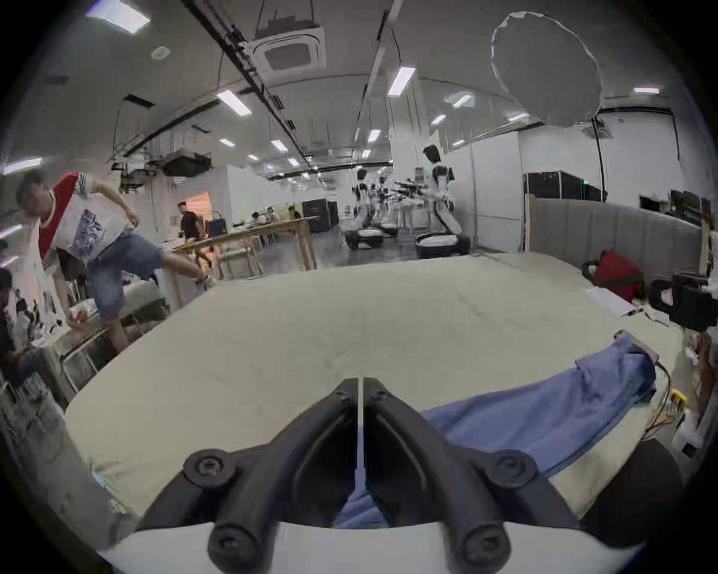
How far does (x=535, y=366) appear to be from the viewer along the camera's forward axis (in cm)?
29.3

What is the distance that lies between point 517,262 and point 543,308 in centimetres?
53.5

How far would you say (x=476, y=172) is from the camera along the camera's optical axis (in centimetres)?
273.4

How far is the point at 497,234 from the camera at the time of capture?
2669 mm

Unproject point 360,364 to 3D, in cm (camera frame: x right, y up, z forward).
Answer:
(0.2, -14.7, 39.1)

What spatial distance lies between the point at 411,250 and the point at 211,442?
140.18 inches

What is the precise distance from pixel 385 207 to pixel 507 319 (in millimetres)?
4809

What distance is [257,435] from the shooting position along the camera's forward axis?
24.3cm

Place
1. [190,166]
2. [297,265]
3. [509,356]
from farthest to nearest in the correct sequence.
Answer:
[190,166] → [297,265] → [509,356]

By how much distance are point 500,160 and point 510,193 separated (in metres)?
0.508

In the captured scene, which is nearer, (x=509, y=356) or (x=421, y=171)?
(x=509, y=356)

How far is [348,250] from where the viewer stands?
4.195 metres

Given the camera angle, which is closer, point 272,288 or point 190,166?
point 272,288

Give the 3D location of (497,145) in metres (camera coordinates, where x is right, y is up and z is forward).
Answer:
(1.936, 2.004, 2.120)

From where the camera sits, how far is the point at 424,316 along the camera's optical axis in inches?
21.29

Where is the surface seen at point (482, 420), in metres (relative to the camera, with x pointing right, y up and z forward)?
(0.171, -0.183, 0.225)

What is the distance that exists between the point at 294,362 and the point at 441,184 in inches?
98.45

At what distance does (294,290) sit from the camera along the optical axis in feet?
2.816

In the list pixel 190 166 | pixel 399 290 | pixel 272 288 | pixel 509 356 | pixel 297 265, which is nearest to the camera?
pixel 509 356

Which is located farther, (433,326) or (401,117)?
(401,117)

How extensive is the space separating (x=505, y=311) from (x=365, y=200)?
3.510m

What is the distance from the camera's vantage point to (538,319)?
16.80 inches

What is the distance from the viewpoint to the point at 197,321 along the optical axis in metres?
0.656
